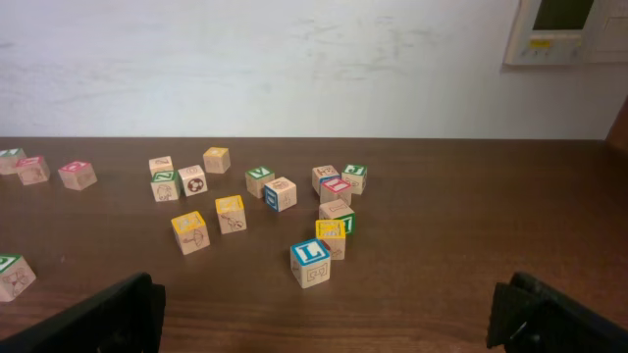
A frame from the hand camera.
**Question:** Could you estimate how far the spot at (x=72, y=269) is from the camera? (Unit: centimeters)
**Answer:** approximately 32.5 cm

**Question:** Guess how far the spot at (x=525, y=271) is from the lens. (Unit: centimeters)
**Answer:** approximately 32.5 cm

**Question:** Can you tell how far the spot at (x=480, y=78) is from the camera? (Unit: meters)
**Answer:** approximately 0.579 m

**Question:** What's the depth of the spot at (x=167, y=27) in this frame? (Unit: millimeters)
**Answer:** approximately 536 mm

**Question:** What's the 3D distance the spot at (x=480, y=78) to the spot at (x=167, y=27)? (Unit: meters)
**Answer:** approximately 0.561 m

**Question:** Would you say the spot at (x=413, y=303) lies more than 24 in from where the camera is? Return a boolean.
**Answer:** false

